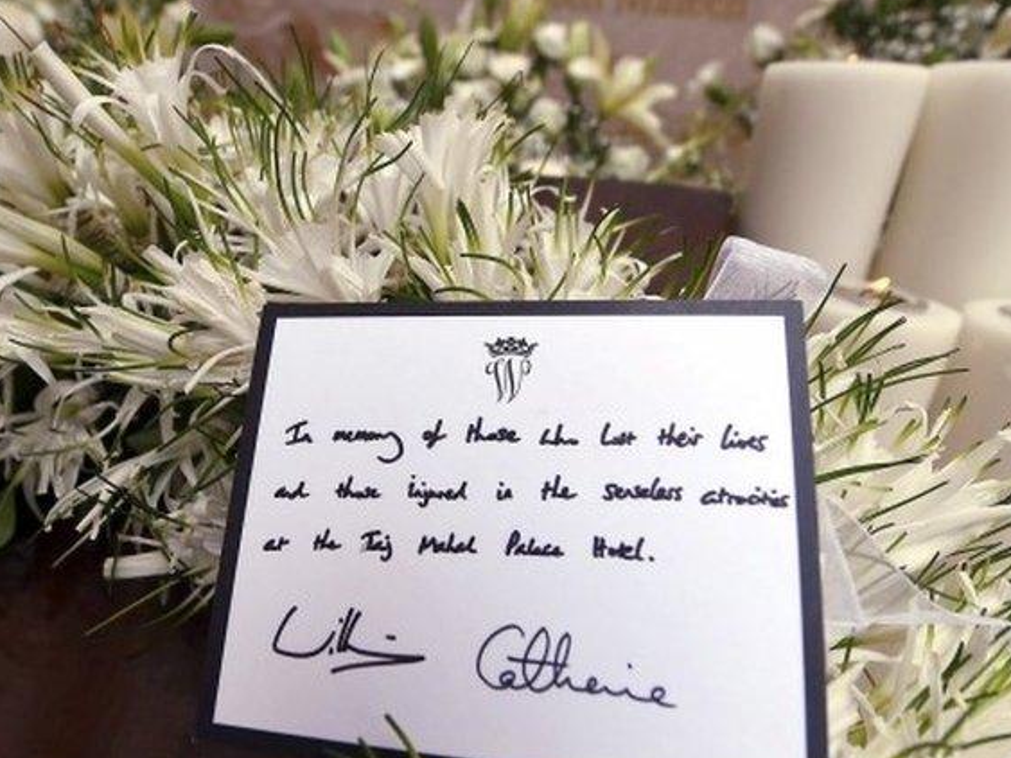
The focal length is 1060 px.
Find the depth of the white card. In centimetres, please. 26.5 cm
